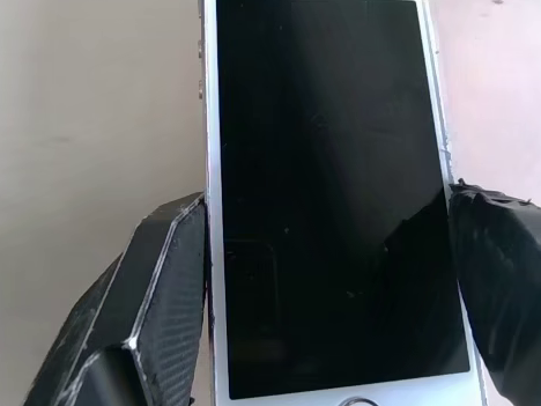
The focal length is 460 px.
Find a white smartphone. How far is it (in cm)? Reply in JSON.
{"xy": [343, 347], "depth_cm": 9.0}
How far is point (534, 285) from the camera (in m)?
0.066
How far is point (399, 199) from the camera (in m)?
0.099
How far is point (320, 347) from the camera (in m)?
0.090
